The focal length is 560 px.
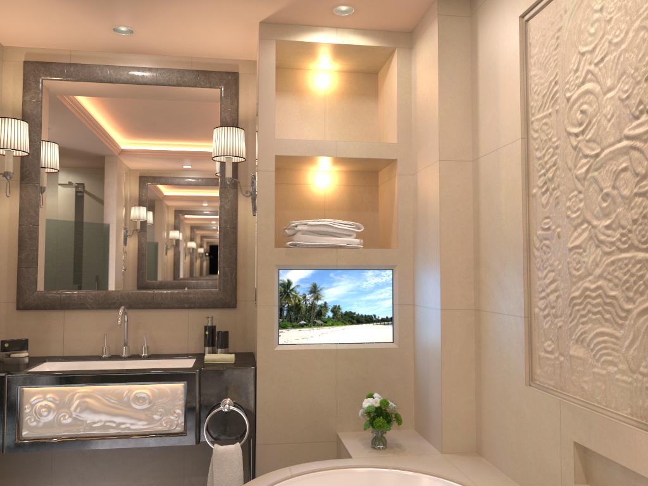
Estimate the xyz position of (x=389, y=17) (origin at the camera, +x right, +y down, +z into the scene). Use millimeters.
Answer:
(309, -1065, 2650)

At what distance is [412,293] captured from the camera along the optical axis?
9.02ft

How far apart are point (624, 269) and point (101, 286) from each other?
8.13 feet

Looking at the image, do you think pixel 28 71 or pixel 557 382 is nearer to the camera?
pixel 557 382

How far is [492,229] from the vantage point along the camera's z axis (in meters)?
2.23

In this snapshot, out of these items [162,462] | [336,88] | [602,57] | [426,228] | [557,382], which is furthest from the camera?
[336,88]

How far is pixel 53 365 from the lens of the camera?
9.24 ft

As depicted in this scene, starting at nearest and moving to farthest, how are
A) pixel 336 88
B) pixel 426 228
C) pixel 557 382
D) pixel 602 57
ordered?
1. pixel 602 57
2. pixel 557 382
3. pixel 426 228
4. pixel 336 88

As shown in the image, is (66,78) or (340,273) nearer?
(340,273)

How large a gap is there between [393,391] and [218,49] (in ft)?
6.58

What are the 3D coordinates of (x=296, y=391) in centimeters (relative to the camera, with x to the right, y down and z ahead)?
(-13, 70, 264)

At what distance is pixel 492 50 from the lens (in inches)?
88.5

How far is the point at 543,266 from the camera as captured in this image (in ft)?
6.27

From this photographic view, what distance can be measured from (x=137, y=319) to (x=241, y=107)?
4.27 ft

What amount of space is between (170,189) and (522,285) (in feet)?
6.32

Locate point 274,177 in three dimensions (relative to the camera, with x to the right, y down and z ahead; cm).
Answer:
(-24, -31, 267)

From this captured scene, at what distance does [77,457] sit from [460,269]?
2.09m

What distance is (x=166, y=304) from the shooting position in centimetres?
301

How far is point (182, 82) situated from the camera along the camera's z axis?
3.09m

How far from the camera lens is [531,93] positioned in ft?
6.56

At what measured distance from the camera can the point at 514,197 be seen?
6.77 feet

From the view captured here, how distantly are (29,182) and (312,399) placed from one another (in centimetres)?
185

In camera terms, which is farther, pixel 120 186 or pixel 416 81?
pixel 120 186
